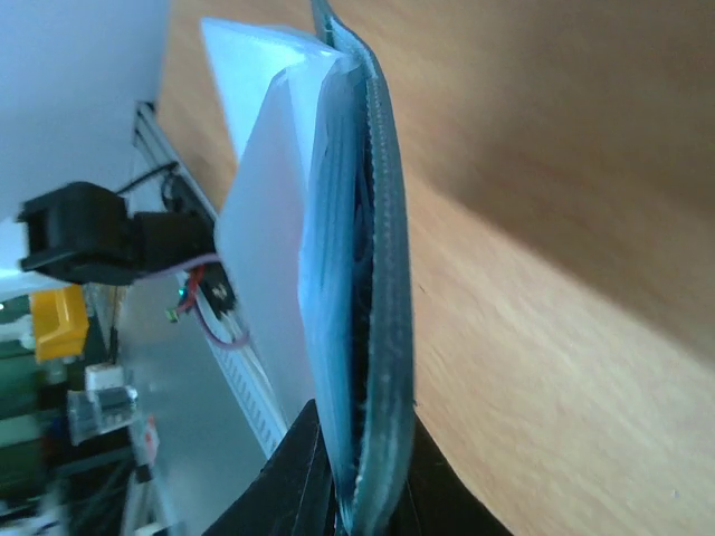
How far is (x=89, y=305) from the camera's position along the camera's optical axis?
91.3 centimetres

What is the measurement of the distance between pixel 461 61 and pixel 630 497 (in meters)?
0.20

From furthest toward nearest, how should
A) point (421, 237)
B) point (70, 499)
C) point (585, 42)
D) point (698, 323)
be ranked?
point (70, 499) > point (421, 237) > point (585, 42) > point (698, 323)

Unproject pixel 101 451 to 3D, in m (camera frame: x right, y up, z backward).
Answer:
(-1.718, -1.269, -2.949)

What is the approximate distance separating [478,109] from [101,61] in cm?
59.7

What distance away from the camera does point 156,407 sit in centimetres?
66.5

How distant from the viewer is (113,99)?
2.059 feet

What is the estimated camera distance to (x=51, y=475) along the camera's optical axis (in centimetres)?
275.1

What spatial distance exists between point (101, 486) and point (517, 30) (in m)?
3.37

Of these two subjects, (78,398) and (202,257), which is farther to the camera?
(78,398)

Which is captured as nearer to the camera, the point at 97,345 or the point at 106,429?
the point at 106,429

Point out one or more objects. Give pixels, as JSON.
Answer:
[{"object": "holder", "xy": [380, 280]}]

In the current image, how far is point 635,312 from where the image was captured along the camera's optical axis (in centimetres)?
15.7

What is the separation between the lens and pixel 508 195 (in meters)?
0.19

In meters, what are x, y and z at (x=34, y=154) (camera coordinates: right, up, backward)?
(-0.456, 0.157, -0.619)

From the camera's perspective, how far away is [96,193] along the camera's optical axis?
15.30 inches

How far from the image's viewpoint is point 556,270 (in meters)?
0.18

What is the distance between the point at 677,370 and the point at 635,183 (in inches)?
2.59
